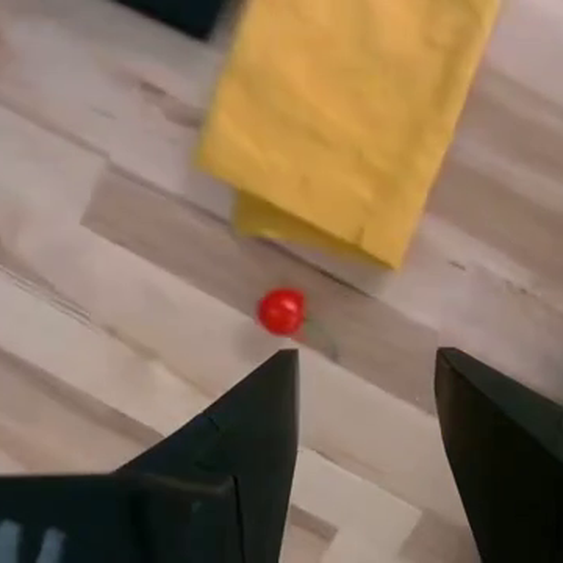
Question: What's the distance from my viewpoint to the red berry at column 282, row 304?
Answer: Around 27.0 cm.

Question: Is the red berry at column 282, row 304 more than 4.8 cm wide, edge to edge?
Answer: no

